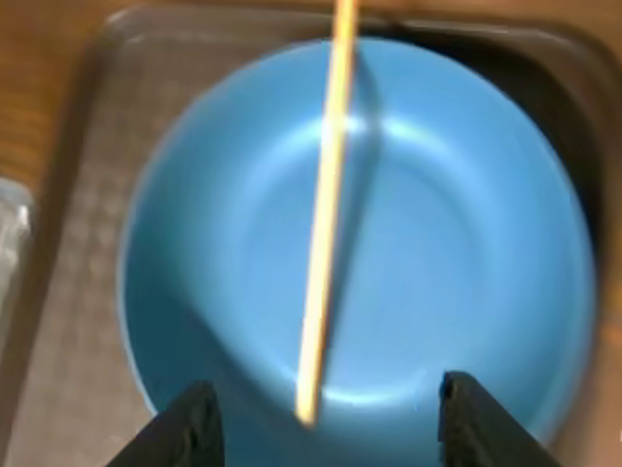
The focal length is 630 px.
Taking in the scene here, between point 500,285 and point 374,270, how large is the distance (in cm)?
5.9

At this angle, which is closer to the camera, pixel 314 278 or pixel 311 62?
pixel 311 62

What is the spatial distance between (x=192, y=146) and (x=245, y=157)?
1.09 inches

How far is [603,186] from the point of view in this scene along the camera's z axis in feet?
0.910

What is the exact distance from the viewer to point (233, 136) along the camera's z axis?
1.000 feet

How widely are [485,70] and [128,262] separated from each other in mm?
193

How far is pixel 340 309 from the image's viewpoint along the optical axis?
1.005 feet

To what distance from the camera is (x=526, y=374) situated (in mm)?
253

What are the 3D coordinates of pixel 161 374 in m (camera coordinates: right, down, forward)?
(-0.068, 0.064, 0.292)

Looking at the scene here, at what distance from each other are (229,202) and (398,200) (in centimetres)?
8.5

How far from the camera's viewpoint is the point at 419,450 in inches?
10.72

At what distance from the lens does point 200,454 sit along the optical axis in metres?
0.085

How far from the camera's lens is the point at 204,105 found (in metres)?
0.291

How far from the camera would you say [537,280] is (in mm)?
258

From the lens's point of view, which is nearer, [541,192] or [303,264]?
[541,192]

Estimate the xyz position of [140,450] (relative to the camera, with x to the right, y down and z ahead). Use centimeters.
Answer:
(-2.0, 2.6, 7.7)

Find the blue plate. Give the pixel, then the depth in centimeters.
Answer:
(456,241), 29.0 centimeters
